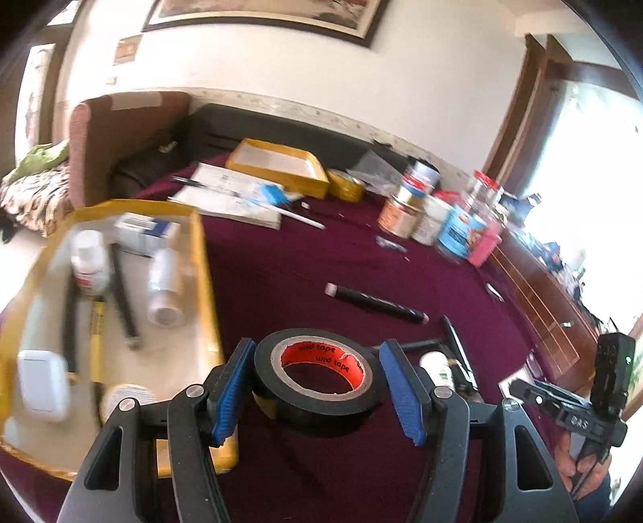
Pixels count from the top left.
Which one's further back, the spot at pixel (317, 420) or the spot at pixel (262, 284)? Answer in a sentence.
Of the spot at pixel (317, 420) and the spot at pixel (262, 284), the one sitting further away is the spot at pixel (262, 284).
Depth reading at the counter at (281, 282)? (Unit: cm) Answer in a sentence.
In this image, the depth of the counter at (281, 282) is roughly 29 cm.
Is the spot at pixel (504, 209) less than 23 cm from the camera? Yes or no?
No
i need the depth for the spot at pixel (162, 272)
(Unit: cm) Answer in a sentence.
The depth of the spot at pixel (162, 272) is 20 cm.
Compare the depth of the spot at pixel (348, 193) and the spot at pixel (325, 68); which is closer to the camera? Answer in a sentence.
Comparing the spot at pixel (348, 193) with the spot at pixel (325, 68), the nearer to the camera is the spot at pixel (348, 193).
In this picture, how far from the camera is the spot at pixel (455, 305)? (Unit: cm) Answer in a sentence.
Along the camera's viewing axis, the spot at pixel (455, 305) is 39 cm out.
